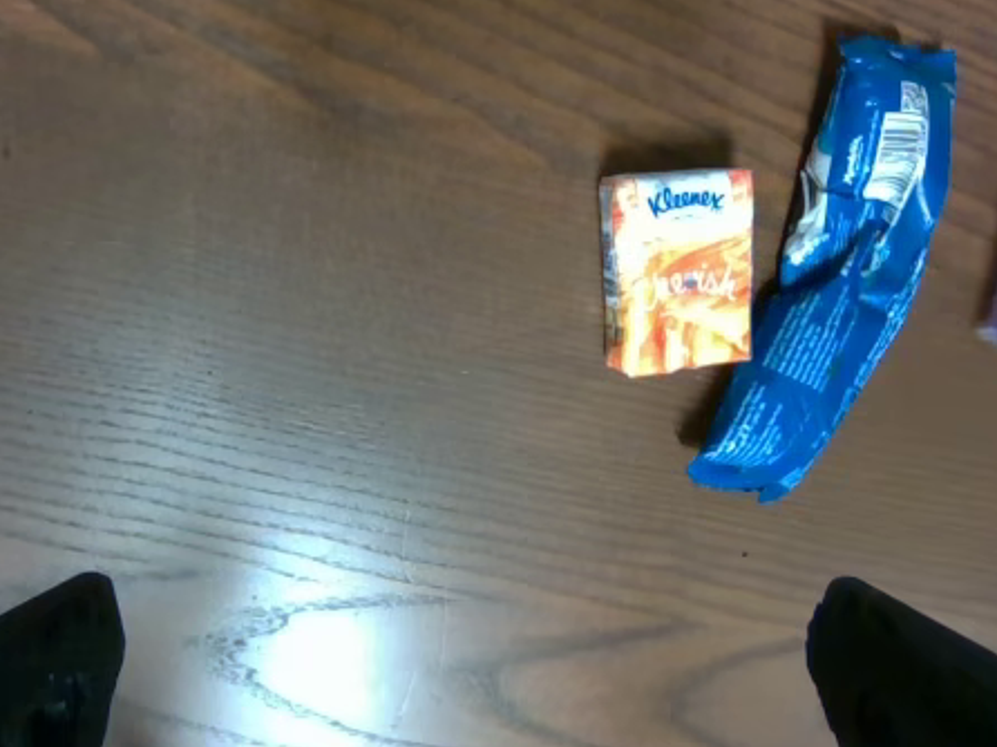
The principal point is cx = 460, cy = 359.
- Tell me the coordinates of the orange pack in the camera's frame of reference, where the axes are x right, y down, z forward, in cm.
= (7.6, -5.1, 25.9)
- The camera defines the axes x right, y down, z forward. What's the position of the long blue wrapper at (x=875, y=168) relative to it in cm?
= (15.5, -7.1, 27.0)
